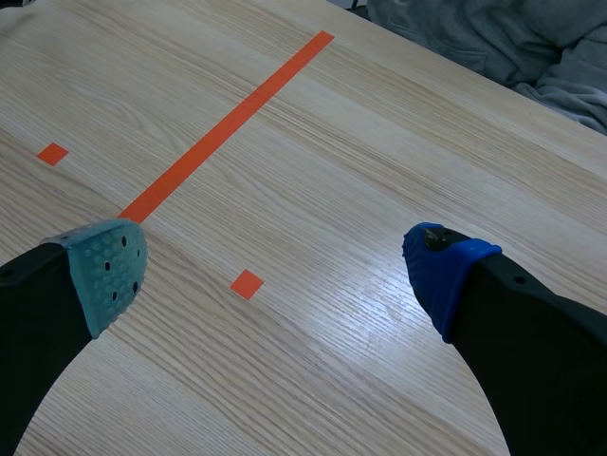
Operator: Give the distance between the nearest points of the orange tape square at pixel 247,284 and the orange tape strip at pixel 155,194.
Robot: roughly 9.9 centimeters
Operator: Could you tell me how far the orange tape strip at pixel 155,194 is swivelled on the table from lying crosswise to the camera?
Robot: roughly 58 deg
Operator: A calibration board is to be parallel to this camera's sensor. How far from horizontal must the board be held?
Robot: roughly 29 deg
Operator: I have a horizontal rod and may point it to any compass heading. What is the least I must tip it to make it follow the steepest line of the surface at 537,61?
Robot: roughly 52 deg
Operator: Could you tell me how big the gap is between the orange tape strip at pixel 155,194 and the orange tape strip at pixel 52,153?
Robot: roughly 8.3 centimeters
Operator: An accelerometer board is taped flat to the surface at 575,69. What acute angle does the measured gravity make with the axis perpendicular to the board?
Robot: roughly 81 deg
